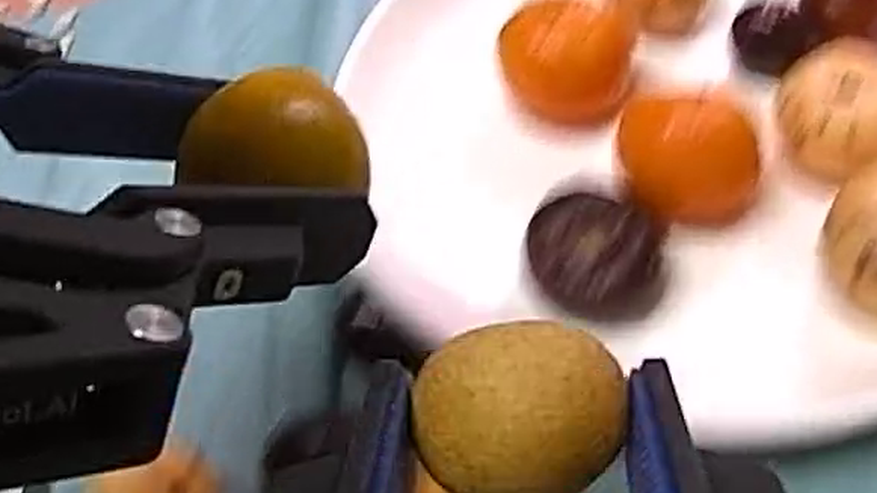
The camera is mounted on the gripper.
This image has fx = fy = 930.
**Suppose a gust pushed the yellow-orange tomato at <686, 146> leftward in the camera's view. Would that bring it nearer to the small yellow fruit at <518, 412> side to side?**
yes

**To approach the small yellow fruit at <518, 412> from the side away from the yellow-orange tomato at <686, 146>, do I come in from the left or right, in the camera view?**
left

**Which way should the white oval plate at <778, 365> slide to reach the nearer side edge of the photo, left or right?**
right

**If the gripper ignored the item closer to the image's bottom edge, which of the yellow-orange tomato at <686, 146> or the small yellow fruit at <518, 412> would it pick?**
the yellow-orange tomato

